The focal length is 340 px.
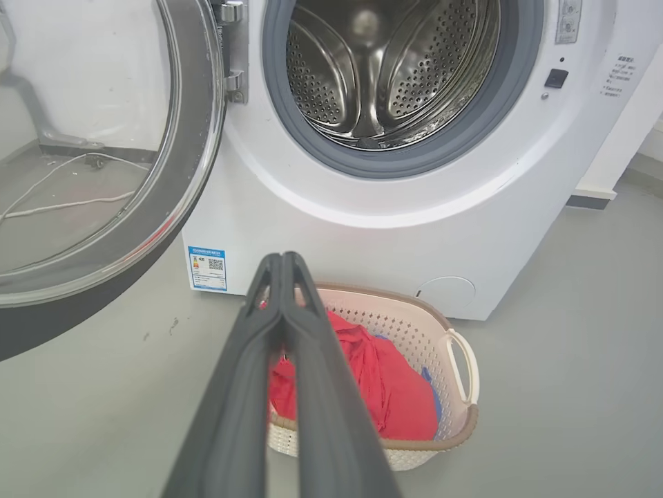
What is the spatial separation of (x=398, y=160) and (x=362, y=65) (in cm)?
37.4

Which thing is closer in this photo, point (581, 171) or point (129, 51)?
point (129, 51)

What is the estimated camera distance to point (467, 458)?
1.771 feet

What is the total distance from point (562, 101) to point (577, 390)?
0.525 meters

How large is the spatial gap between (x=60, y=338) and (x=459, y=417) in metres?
0.679

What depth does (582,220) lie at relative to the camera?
1.173 metres

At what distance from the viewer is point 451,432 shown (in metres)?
0.448

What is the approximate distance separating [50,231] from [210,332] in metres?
0.408

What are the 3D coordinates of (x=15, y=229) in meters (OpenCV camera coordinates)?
(-0.255, -0.015, 0.245)

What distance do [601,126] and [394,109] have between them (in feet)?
1.461

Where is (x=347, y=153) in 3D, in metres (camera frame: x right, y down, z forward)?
(0.023, -0.145, 0.516)

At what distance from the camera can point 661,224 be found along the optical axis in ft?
3.976

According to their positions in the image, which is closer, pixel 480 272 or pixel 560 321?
pixel 480 272

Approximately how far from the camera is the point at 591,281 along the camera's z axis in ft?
3.036

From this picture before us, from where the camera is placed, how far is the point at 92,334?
0.597m

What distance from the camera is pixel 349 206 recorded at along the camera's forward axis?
564mm

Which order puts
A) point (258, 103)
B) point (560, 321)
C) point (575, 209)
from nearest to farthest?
point (258, 103) < point (560, 321) < point (575, 209)

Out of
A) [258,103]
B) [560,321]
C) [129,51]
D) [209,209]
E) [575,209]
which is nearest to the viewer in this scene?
[129,51]

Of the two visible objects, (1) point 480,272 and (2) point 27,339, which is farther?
(1) point 480,272

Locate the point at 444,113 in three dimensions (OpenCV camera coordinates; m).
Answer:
(0.170, -0.205, 0.522)

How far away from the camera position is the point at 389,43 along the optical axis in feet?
2.409

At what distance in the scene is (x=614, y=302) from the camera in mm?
874

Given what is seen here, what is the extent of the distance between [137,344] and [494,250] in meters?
0.658
